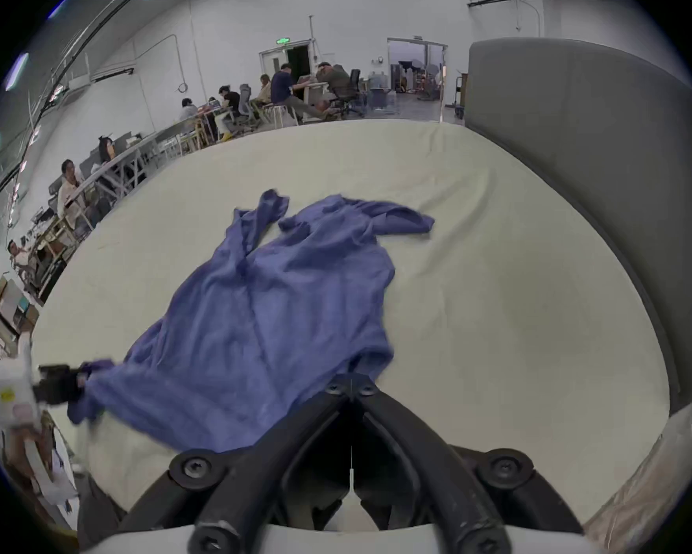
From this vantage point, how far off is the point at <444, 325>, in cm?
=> About 22.1 cm from the camera.
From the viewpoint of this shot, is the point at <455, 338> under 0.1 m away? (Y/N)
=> N
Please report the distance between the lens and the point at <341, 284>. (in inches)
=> Maybe 10.3 in.
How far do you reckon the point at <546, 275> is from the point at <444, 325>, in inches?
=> Best guess: 8.0 in.
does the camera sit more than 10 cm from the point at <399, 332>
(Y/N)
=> Y
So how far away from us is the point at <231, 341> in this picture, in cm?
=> Roughly 21.9 cm from the viewpoint.
